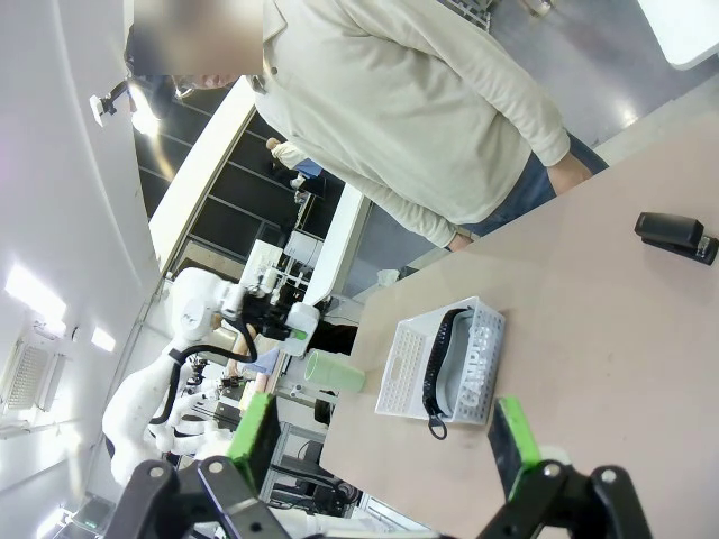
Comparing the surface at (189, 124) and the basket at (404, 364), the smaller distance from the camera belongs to the basket at (404, 364).
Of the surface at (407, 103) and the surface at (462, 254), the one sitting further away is the surface at (462, 254).
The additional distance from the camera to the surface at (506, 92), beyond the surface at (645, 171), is 10.5 cm.
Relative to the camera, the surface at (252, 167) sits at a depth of 484.9 cm.
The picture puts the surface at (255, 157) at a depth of 483.0 cm.
